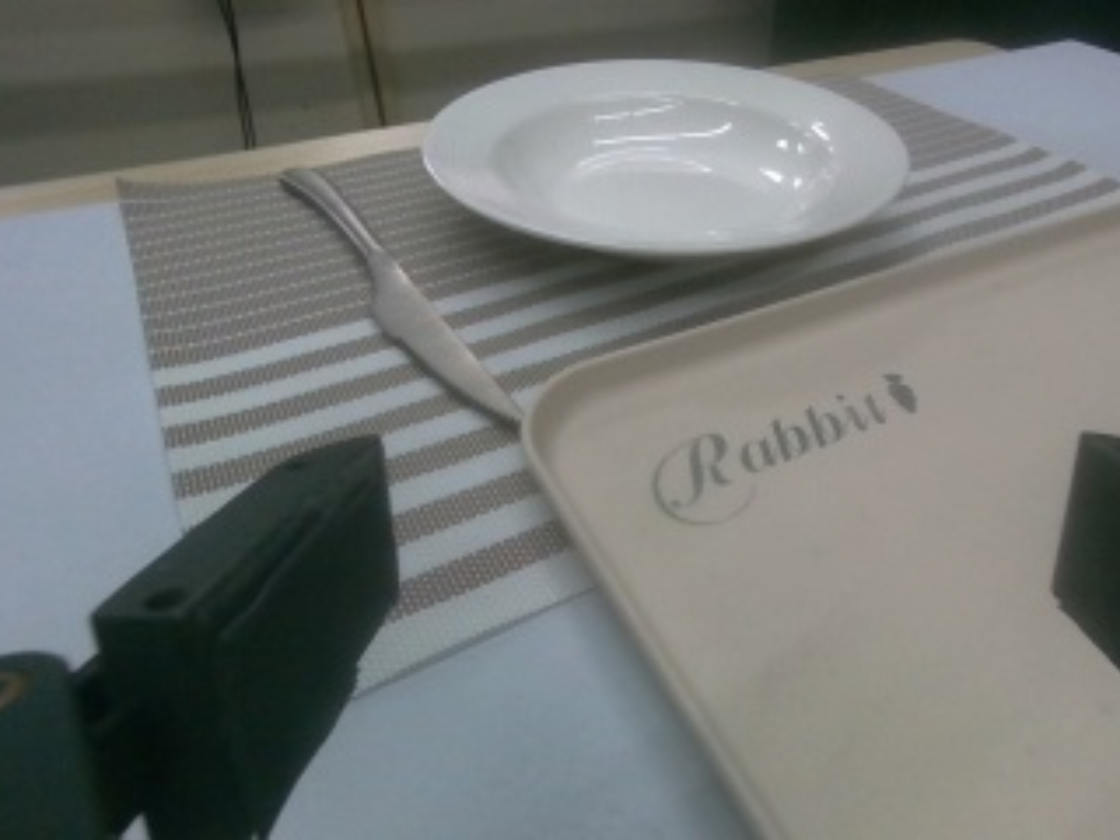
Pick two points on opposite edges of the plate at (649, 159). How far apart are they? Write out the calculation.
Actual size ≈ 20.3 cm
Edge pixels: (425, 157), (908, 157)
Size in the image = 908 − 425 = 483 px
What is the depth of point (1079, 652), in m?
0.180
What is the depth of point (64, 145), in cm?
114.8
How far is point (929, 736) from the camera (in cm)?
16.4
